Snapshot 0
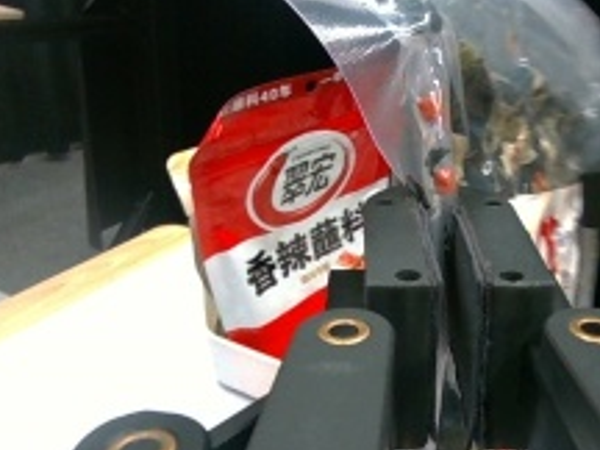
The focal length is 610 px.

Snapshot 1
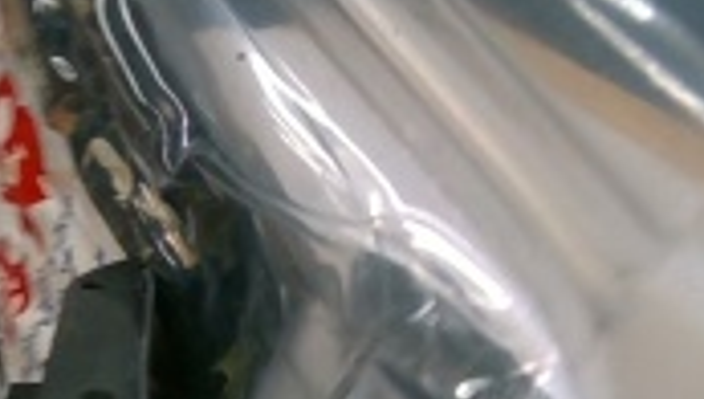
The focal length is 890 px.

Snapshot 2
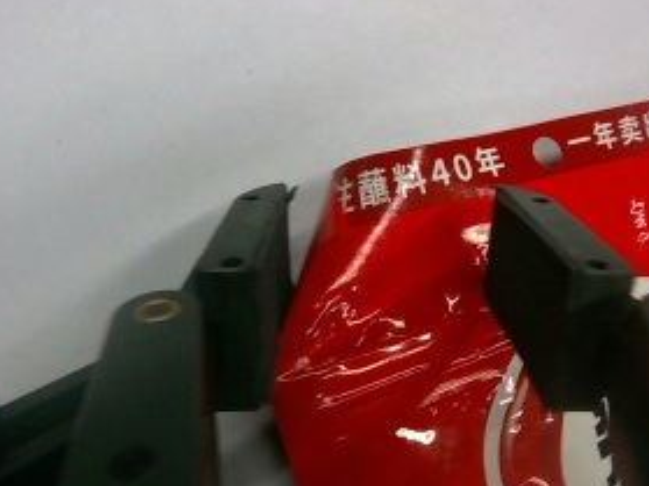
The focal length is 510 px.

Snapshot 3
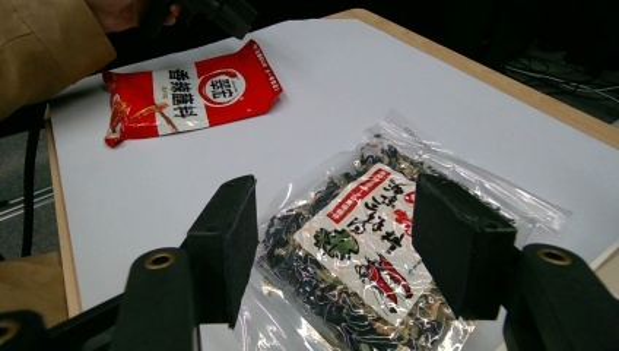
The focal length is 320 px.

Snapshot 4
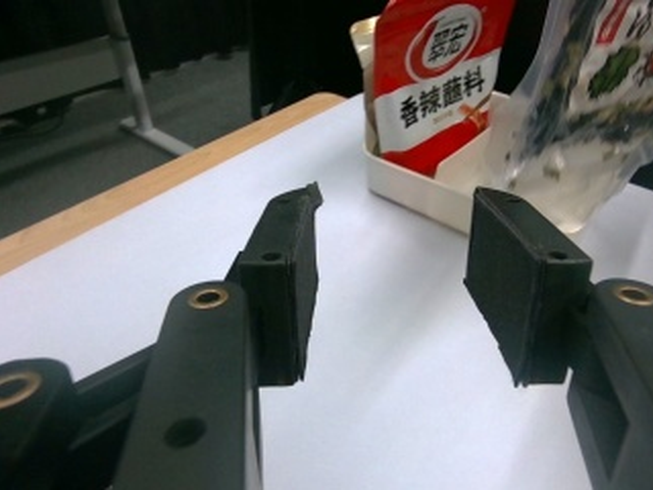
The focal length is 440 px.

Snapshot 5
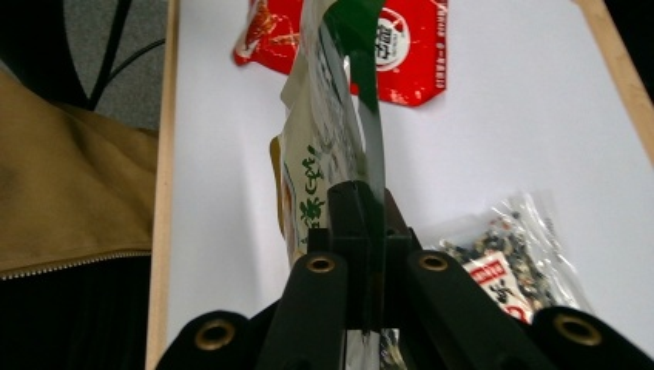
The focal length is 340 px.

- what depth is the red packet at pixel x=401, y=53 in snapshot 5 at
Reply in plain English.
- I'd estimate 0.4 metres.
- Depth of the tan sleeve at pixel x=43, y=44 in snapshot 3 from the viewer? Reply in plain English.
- Looks like 0.4 metres.
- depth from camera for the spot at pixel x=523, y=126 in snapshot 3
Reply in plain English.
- 0.4 metres from the camera.
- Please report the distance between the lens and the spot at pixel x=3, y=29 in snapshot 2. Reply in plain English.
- About 0.1 metres.
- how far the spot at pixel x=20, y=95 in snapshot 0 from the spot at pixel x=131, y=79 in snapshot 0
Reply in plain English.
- They're about 1.2 metres apart.
